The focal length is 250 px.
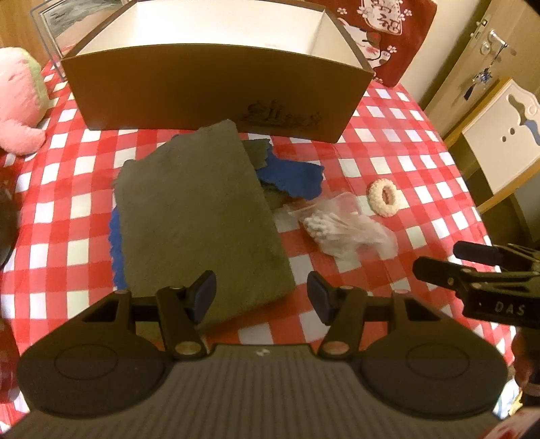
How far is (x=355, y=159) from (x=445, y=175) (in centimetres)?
18.2

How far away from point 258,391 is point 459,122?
124.8cm

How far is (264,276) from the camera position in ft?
0.66

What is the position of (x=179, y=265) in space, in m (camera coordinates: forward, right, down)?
(0.194, -0.067, 0.040)

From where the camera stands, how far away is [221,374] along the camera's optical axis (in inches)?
1.97

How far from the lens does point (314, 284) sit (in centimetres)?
12.3

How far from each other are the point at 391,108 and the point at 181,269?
43.4 centimetres

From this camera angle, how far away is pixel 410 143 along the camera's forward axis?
14.03 inches

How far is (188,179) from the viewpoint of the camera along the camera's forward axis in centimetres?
22.1

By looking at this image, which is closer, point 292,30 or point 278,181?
point 278,181

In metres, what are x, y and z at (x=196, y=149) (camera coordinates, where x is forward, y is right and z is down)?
(0.229, -0.063, -0.063)

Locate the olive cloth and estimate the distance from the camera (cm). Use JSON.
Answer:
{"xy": [199, 216], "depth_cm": 21.0}

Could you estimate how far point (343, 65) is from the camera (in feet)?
0.69

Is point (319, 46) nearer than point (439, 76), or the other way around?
point (319, 46)

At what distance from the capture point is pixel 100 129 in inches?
10.79

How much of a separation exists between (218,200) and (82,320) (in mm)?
161

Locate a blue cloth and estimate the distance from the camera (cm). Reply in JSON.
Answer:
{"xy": [293, 177], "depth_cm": 24.7}

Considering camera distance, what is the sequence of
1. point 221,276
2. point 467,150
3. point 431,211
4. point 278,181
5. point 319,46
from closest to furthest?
point 221,276
point 278,181
point 431,211
point 319,46
point 467,150

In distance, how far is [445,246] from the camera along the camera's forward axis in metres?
0.28
